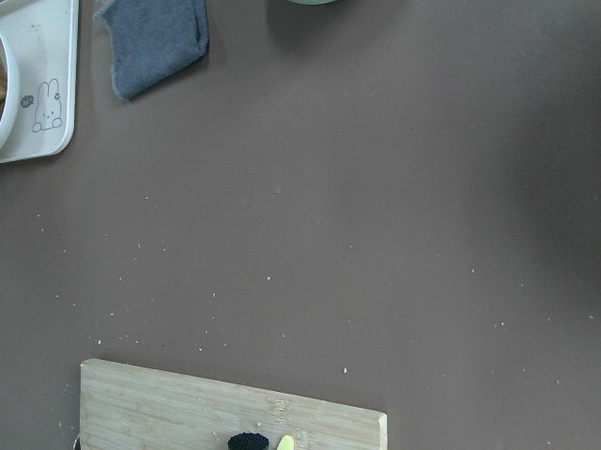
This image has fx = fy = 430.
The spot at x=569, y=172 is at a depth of 0.281 meters.
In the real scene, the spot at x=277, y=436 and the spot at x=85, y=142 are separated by 0.387 meters, point to point.
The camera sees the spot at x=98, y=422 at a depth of 0.445 meters.
